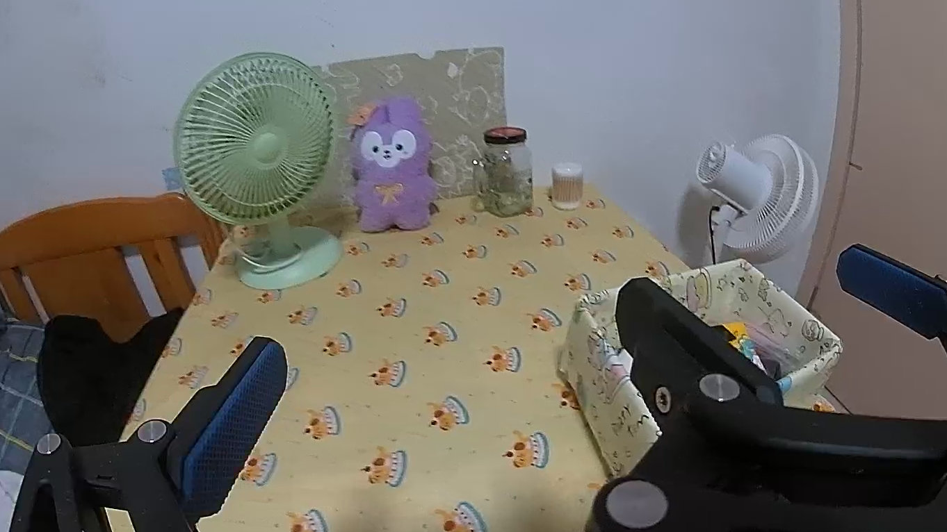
Prompt: If the purple plush rabbit were perfectly sharp in this shot, would any blur on the green fan come from it being behind the focus or in front of the focus?
Response: in front of the focus

Prompt: If the two vertical halves of the frame changed places, would the green fan be found to the left of the centre line?
Response: no

Prompt: If a hook dragged the green fan horizontally until it reached the nearer side edge of the picture, would it move right or left?
Response: left

Prompt: If a ripple spread out evenly in all directions from the camera, which object would it pass second, the purple plush rabbit or the green fan?
Response: the purple plush rabbit

